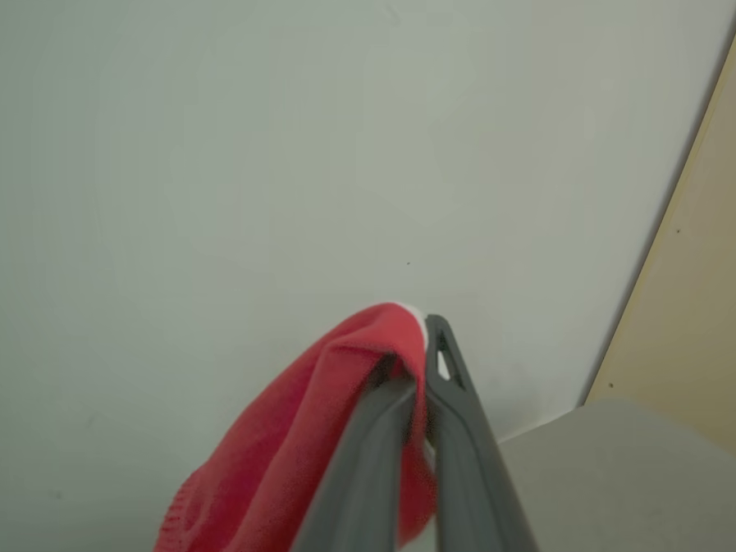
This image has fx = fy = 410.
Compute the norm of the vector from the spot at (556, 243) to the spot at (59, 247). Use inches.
~24.8 in

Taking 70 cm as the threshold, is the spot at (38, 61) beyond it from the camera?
No.

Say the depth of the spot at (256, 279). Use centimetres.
About 45.5 cm.

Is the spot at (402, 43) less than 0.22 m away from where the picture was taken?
No.

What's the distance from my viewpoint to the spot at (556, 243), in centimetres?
About 63.5 cm from the camera.

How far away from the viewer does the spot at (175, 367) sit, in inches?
17.6 in.

